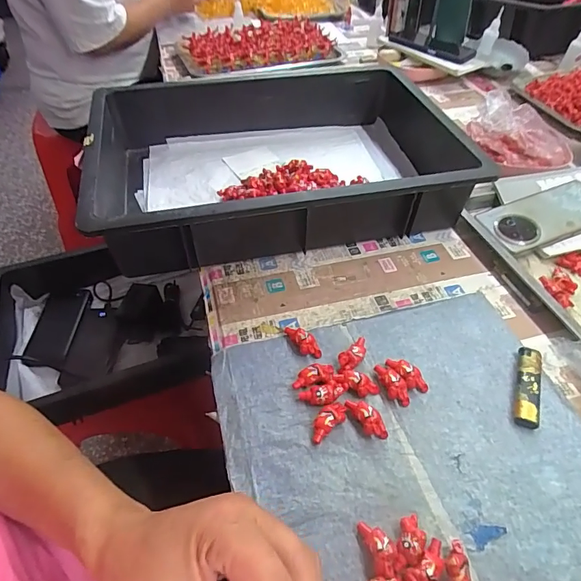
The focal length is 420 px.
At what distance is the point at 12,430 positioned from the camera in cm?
31.6

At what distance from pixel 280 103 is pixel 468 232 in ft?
1.11

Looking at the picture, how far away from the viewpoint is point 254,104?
0.64 meters

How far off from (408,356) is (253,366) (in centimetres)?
14.8

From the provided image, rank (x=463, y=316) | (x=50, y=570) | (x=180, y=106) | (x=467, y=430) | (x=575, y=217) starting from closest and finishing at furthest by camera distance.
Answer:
(x=50, y=570) → (x=467, y=430) → (x=463, y=316) → (x=575, y=217) → (x=180, y=106)

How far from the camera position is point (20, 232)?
1.61m

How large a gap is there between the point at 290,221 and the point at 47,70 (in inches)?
41.33

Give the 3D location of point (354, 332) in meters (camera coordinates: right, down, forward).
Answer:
(0.064, 0.042, 0.425)

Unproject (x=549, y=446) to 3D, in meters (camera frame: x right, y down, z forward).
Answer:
(0.212, 0.128, 0.347)

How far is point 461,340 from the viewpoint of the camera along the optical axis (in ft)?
1.37

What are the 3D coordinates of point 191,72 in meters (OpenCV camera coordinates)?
(-0.215, -0.475, 0.924)

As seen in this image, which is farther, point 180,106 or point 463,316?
point 180,106

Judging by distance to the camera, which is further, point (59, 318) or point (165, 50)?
point (165, 50)

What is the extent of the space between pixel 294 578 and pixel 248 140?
1.945 feet

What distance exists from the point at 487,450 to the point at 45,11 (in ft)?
4.26

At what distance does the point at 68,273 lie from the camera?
30.16 inches

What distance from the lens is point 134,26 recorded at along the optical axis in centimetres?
116.8

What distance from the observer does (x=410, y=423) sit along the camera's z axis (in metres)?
0.36

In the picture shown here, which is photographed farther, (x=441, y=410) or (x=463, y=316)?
(x=463, y=316)

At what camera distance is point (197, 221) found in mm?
412

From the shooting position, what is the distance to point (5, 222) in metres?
1.68

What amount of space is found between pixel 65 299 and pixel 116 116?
346 mm

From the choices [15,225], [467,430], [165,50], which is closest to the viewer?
[467,430]
